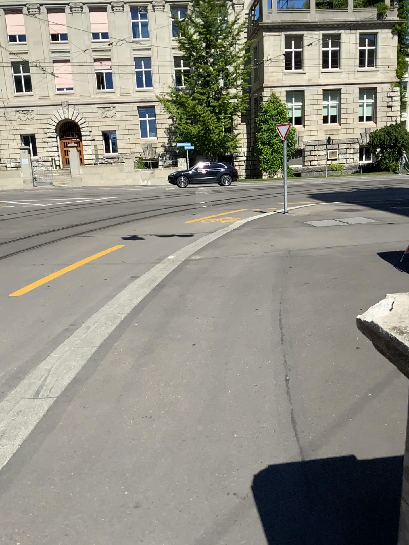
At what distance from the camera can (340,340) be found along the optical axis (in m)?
3.48

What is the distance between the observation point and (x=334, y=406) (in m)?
2.58

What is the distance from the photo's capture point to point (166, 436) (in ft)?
7.86

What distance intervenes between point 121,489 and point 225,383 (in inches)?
42.3

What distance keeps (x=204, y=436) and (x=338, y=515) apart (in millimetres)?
783

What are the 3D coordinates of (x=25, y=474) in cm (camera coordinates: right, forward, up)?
(-87, 219, -99)

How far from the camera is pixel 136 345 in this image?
369cm

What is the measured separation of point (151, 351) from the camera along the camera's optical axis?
11.6 feet

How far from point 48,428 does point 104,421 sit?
32 centimetres

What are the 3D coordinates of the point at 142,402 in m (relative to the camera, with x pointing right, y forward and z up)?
(-0.38, 2.78, -0.81)

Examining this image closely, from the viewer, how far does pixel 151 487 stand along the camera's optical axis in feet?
6.61

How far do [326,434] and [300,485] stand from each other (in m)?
0.42

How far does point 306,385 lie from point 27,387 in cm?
186

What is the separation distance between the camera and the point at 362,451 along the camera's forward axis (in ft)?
7.16

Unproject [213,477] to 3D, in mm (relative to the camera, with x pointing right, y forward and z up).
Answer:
(35, 2061, -936)

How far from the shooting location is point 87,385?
3.08 m

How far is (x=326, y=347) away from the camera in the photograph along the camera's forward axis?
134 inches
